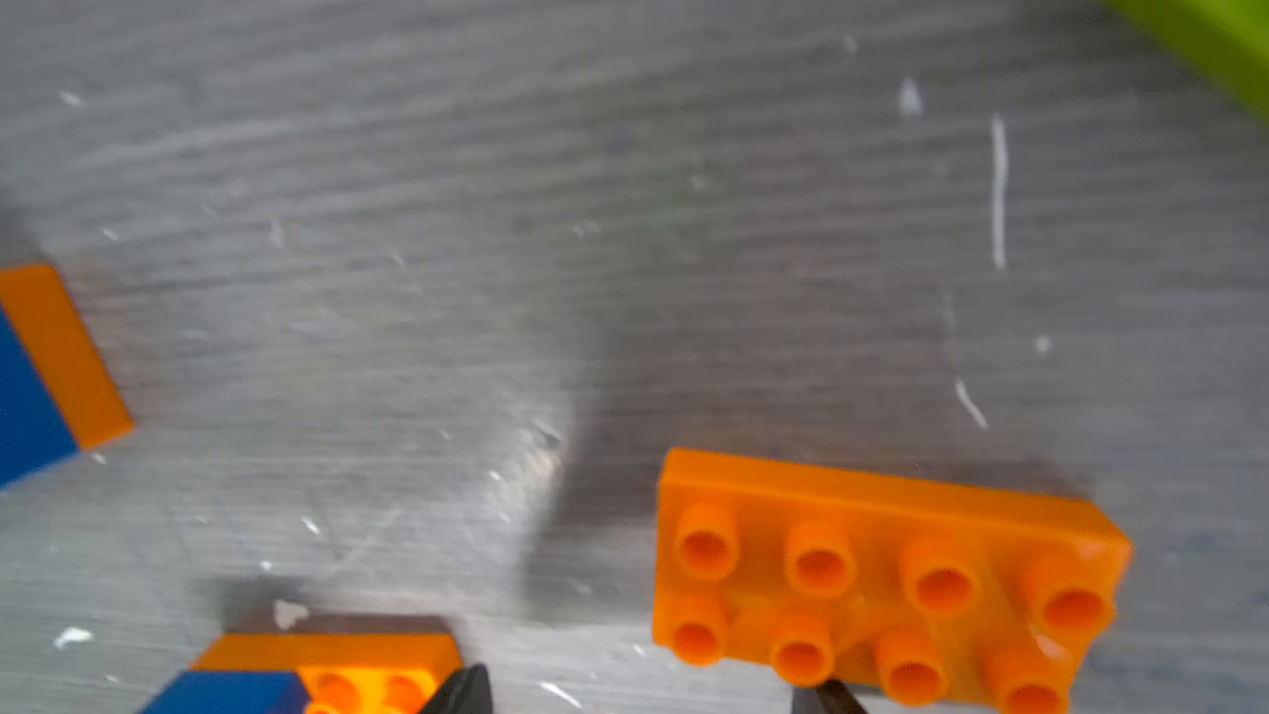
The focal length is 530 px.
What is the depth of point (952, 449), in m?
0.077
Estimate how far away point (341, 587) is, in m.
0.114
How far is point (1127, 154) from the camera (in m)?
0.060
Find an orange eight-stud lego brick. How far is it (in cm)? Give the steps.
Location: (922, 590)
Endpoints: (656, 563), (1111, 621)
Apparent span = √((1111 − 656)² + (621 − 563)²) = 459 px
Actual span ≈ 5.9 cm
Distance = focal length × actual span ÷ apparent span = 530 × 5.9 ÷ 459 = 6.8 cm
